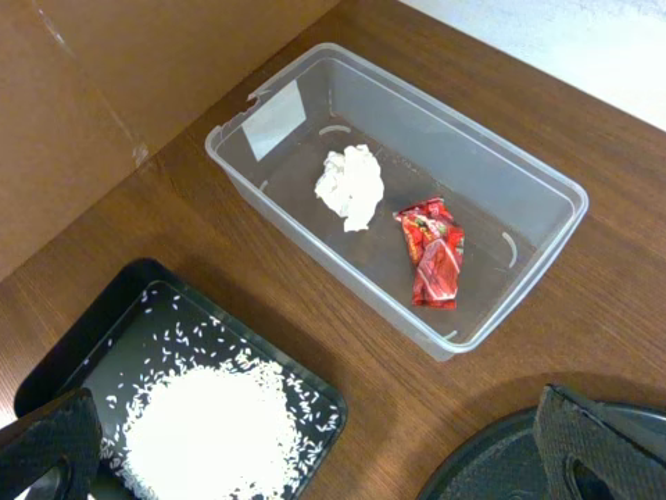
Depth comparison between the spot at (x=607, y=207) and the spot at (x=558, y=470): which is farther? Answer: the spot at (x=607, y=207)
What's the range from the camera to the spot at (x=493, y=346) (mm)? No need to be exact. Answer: 425 millimetres
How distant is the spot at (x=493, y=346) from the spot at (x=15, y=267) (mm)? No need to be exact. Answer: 527 millimetres
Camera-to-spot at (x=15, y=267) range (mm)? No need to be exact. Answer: 506 millimetres
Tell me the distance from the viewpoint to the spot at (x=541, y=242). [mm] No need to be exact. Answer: 450 millimetres
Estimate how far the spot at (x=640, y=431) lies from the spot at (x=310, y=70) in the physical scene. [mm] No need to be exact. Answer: 485 millimetres
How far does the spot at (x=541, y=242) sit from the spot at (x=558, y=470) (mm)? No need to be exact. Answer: 400 millimetres
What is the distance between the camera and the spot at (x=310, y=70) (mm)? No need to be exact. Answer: 494 millimetres
